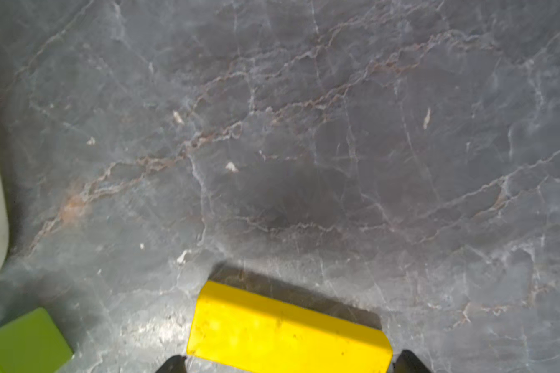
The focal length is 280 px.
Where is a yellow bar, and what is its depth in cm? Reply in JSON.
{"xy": [258, 334], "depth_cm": 12.4}
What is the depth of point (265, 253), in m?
0.134
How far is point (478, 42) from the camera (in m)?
0.114
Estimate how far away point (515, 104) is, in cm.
11.8
